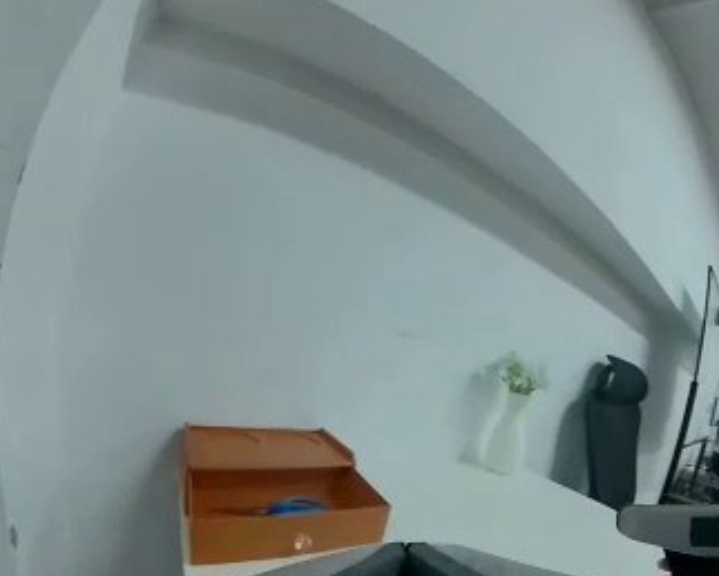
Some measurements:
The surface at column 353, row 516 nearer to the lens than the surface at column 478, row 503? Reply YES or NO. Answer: YES.
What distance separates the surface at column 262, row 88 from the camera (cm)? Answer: About 64.4 centimetres from the camera.
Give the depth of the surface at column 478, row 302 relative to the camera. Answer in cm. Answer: I'd estimate 88.6 centimetres.
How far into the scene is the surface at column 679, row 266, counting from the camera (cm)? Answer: Roughly 143.2 centimetres from the viewpoint.
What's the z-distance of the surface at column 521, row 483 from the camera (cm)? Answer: About 72.2 centimetres.
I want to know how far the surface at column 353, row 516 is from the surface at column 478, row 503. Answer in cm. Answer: It's about 36.5 centimetres.
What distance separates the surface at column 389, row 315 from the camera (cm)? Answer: I'd estimate 75.3 centimetres.
